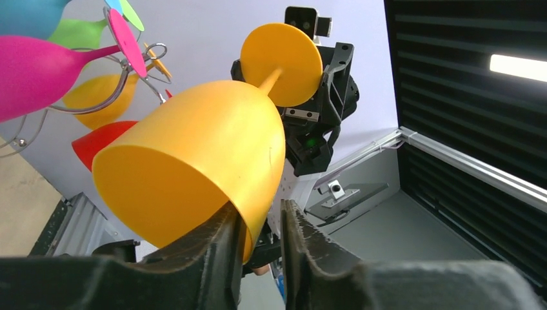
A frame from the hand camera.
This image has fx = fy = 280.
What depth does the camera see the spot at (199, 246) at? -> 0.08m
Can you tell me which is farther away, the spot at (204, 241) or the spot at (439, 192)? -> the spot at (439, 192)
the spot at (415, 222) or the spot at (63, 159) nearer to camera -> the spot at (63, 159)
Distance of the spot at (506, 22) from the lens? -> 1.60m
Say the depth of the spot at (533, 215). -> 2.13m
